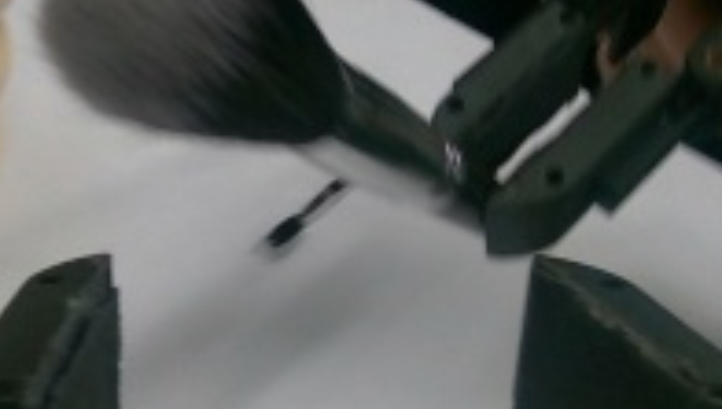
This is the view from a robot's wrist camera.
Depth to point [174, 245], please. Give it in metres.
It's 0.286 metres away.

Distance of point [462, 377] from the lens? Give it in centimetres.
I'd estimate 29.6 centimetres.

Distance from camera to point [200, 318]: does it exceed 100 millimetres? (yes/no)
Yes

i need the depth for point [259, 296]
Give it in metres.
0.284 metres from the camera.

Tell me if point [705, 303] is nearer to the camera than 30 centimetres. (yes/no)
No

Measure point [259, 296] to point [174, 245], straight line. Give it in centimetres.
3.6 centimetres or so.

